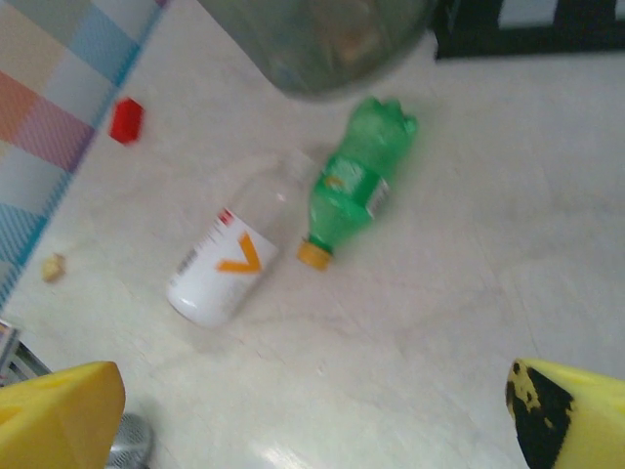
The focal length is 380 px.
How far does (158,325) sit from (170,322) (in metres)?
0.017

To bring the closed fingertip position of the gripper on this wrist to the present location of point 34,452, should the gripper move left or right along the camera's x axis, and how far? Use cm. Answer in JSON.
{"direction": "left", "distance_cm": 4.8}

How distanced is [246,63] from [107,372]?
50.0 cm

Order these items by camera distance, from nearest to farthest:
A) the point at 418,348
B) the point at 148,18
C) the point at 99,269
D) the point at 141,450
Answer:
the point at 418,348 → the point at 141,450 → the point at 99,269 → the point at 148,18

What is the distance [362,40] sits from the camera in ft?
1.281

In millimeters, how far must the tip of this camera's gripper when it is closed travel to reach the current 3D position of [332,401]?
252

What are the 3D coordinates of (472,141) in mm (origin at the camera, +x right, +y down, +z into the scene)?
(147, -85, 342)

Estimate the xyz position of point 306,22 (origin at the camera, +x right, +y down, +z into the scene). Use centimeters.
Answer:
(-0.2, -19.7, 35.3)

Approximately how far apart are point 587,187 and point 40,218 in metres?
0.748

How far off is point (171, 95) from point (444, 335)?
19.55 inches

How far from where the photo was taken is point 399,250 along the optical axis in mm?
339

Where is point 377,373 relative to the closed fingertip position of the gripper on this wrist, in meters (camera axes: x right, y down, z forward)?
(0.055, 0.078, 0.220)

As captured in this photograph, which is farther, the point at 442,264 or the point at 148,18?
the point at 148,18

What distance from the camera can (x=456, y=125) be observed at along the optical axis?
0.354m

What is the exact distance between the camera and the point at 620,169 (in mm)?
285

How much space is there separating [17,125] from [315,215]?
53.3 centimetres

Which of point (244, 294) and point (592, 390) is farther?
point (244, 294)

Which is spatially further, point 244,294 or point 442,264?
point 244,294

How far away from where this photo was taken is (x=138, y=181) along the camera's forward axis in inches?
20.93

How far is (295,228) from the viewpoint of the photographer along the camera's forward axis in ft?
1.289

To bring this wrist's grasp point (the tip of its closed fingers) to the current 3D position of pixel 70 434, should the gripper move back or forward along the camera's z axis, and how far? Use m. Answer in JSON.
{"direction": "back", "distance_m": 0.018}

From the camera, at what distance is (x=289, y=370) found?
34.7 cm

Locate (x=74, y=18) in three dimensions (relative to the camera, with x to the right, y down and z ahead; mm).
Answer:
(-369, -344, 601)

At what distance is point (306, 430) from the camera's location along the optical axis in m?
0.323

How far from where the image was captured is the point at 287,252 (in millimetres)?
388

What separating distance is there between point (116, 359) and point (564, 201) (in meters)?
0.477

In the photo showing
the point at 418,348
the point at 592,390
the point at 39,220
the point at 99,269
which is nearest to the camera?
the point at 592,390
